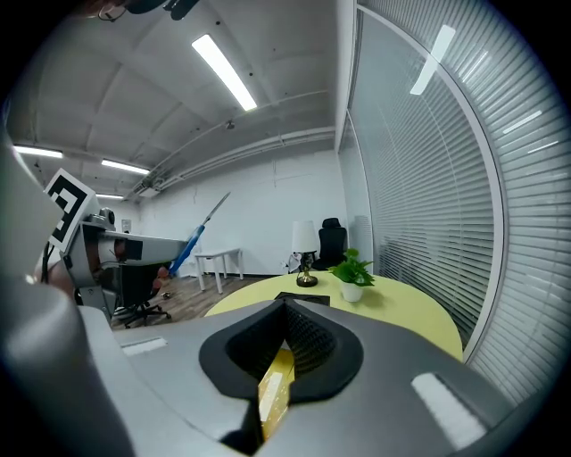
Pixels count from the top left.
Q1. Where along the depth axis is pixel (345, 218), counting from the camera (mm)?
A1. Around 2477 mm.

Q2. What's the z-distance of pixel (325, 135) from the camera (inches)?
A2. 85 in or so.

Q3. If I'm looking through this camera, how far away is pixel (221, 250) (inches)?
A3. It's 109 in away.

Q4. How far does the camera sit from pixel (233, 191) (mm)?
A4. I'd say 3077 mm.

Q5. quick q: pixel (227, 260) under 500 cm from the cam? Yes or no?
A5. Yes.

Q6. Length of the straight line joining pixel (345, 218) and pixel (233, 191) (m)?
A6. Around 2.60 m.

